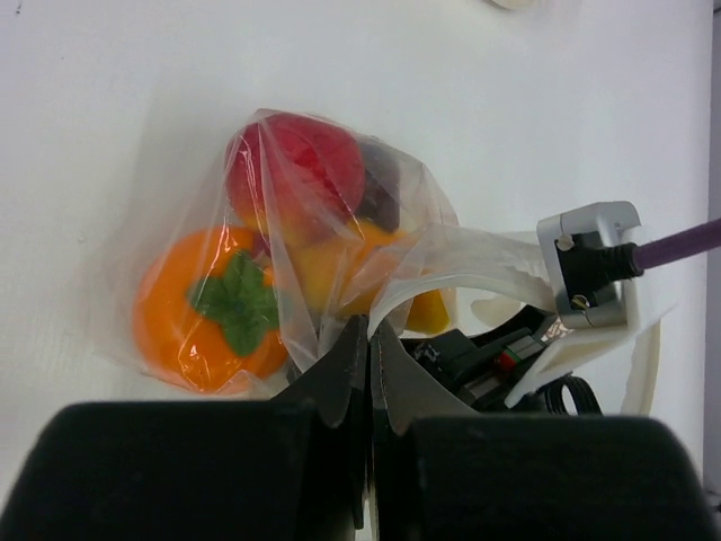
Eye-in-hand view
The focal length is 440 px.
the depth at the red fruit near [297, 169]? Use a full sentence. The estimated depth of the red fruit near [297, 169] from the camera is 21.7 cm.
Tell me the distance from the viewpoint to the spot at pixel [124, 357]. Use a full sentence. From where the picture was taken, the spot at pixel [124, 357] is about 23.0 cm away.
Is the distance from the camera to the spot at pixel [270, 324] greater than the distance to the spot at pixel [457, 464]? yes
Depth check: is the spot at pixel [702, 401] in front of the spot at pixel [50, 399] from the camera's point of view? no
How much further away from here is the spot at pixel [682, 263] than the spot at pixel [149, 292]? Use a full sentence. Depth-wise, the spot at pixel [682, 263] exceeds the spot at pixel [149, 292] by 35.6 cm.
